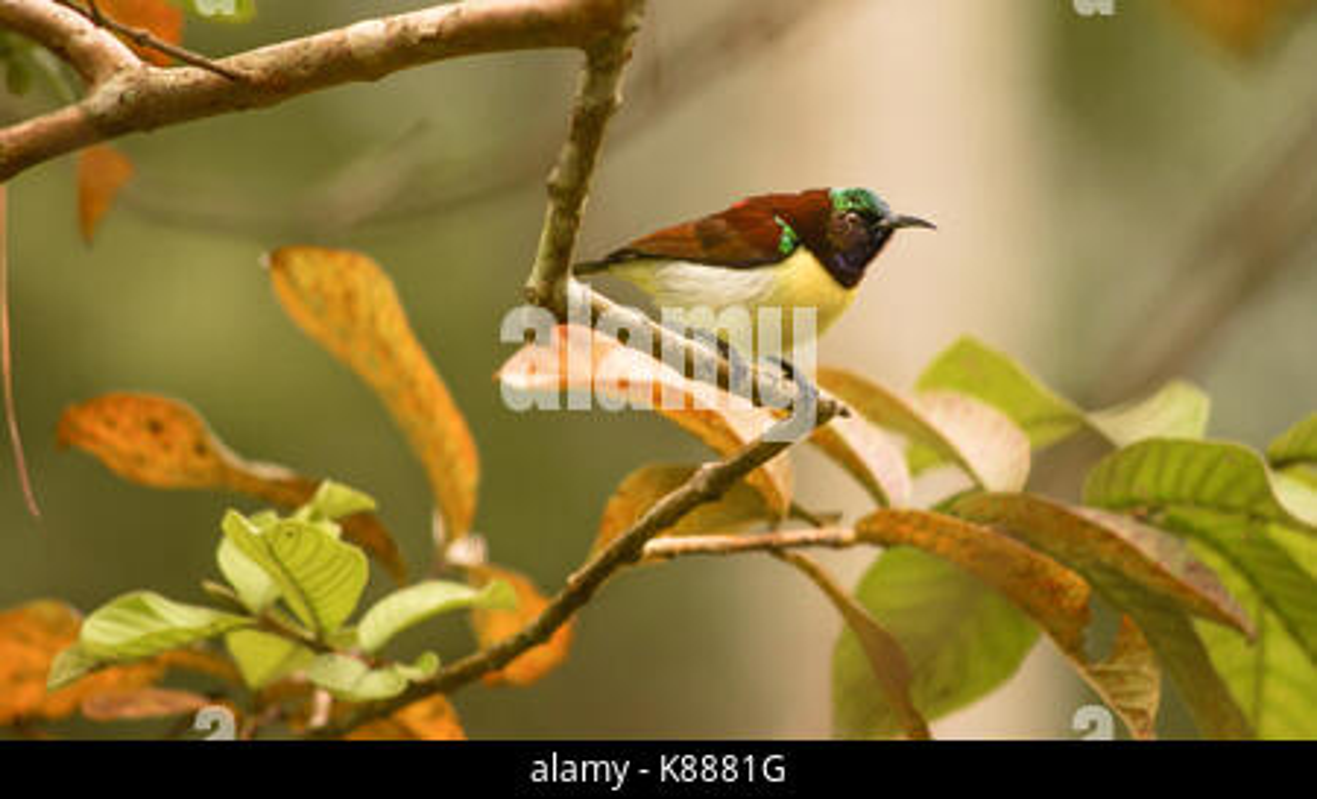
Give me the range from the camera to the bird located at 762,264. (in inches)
around 21.3 inches
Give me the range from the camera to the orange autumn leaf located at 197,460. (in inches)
around 23.8 inches
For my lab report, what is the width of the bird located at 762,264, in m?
around 0.038 meters
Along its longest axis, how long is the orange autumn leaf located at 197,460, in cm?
around 9.6 centimeters
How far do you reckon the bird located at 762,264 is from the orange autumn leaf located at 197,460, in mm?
around 164 millimeters
